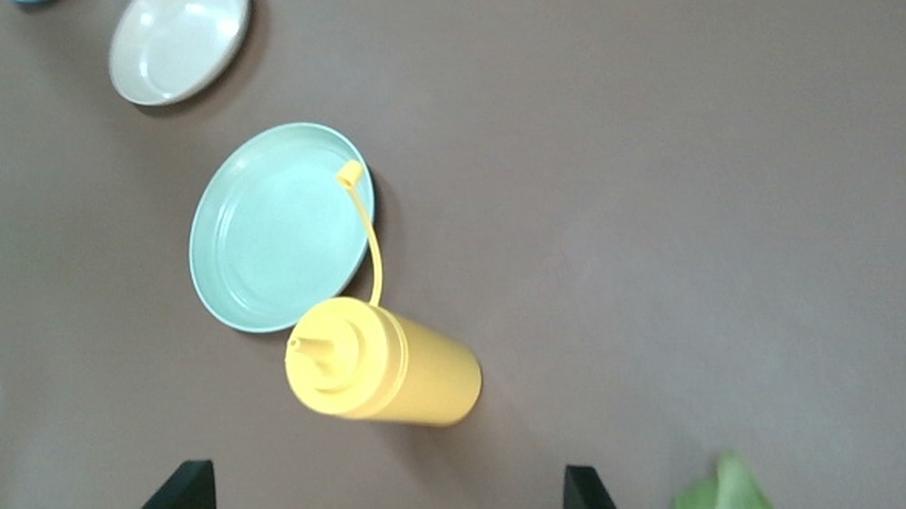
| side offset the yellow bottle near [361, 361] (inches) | left 1.0 |
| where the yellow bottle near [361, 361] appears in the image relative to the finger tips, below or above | above |
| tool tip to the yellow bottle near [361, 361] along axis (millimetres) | 131 |
